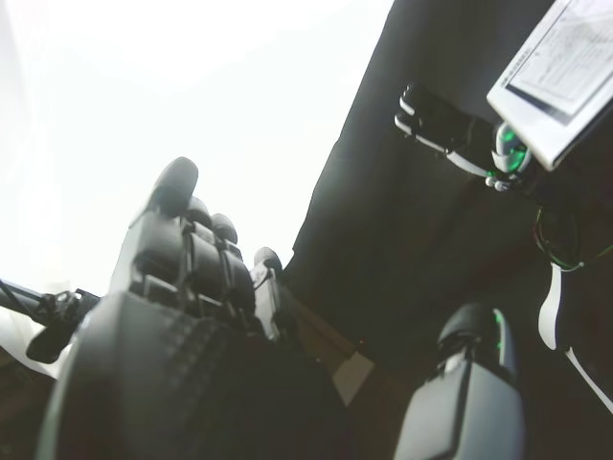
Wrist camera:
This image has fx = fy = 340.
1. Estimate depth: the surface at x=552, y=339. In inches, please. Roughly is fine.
25 inches
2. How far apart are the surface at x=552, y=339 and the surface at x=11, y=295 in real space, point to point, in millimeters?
814 millimeters
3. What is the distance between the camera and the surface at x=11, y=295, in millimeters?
276 millimeters
